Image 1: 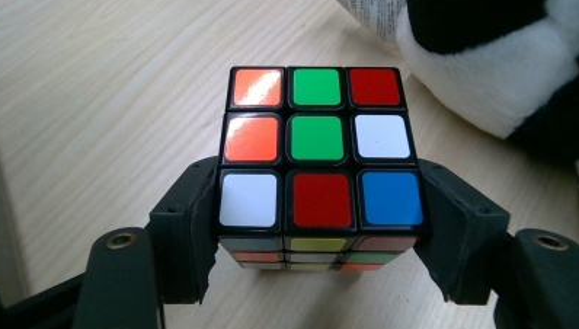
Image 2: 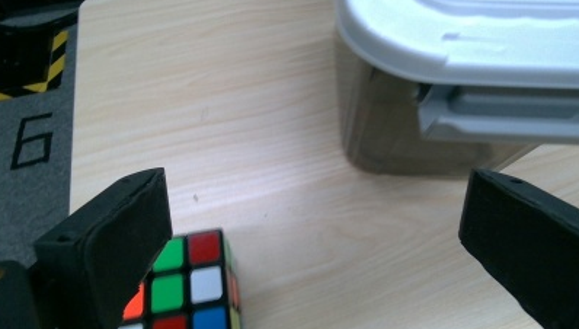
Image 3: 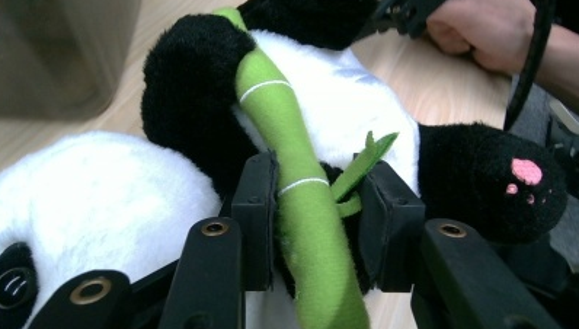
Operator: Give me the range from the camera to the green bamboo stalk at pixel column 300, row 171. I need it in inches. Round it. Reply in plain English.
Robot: From the lens, the green bamboo stalk at pixel column 300, row 171 is about 4 inches away.
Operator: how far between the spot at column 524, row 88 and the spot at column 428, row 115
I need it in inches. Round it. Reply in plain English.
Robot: The 3D distance between the spot at column 524, row 88 and the spot at column 428, row 115 comes to 4 inches.
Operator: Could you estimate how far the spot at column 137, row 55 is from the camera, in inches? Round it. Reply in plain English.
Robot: The distance between the lens and the spot at column 137, row 55 is 10 inches.
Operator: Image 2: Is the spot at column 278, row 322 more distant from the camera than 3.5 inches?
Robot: Yes.
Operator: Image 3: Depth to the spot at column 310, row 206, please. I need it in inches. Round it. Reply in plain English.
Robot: Along the camera's viewing axis, the spot at column 310, row 206 is 3 inches out.
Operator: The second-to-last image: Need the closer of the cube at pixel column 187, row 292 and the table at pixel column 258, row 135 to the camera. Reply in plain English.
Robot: Of the cube at pixel column 187, row 292 and the table at pixel column 258, row 135, the shallower in depth is the cube.
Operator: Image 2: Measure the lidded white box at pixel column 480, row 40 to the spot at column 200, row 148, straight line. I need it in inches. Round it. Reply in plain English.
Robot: In the real scene, the lidded white box at pixel column 480, row 40 and the spot at column 200, row 148 are separated by 8 inches, point to point.
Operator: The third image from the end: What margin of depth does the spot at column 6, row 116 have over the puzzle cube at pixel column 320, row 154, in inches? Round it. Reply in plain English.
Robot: Measured from the camera, the spot at column 6, row 116 sits behind the puzzle cube at pixel column 320, row 154 by 4 inches.
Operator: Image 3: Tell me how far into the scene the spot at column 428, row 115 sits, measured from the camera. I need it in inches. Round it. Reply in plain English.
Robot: In camera coordinates, the spot at column 428, row 115 has a depth of 11 inches.
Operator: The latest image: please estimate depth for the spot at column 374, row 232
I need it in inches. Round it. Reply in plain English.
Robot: The camera is separated from the spot at column 374, row 232 by 3 inches.
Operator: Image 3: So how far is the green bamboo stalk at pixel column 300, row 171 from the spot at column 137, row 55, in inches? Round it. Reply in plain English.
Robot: A straight line from the green bamboo stalk at pixel column 300, row 171 to the spot at column 137, row 55 would be 9 inches long.
